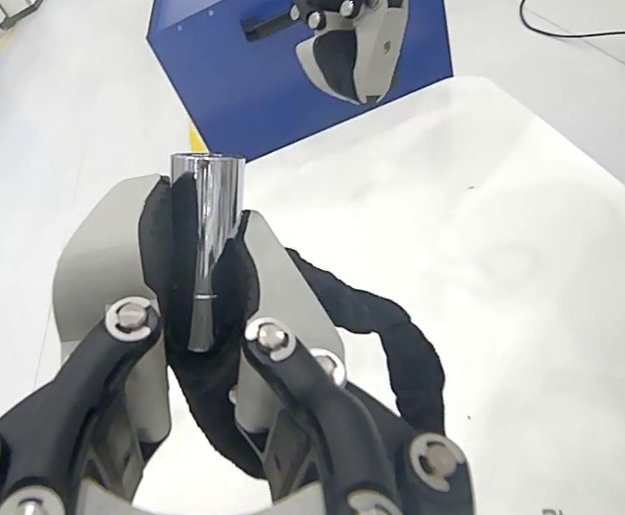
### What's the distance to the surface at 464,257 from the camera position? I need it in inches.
Depth: 19.6 in.

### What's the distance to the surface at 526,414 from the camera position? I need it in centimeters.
Close to 39.2 cm.

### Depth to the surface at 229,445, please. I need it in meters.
The camera is 0.113 m from the surface at 229,445.

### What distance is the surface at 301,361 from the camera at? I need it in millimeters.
Estimated at 86 mm.

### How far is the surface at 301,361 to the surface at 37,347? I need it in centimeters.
Straight line: 163.8 cm.

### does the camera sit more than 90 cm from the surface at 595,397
nope

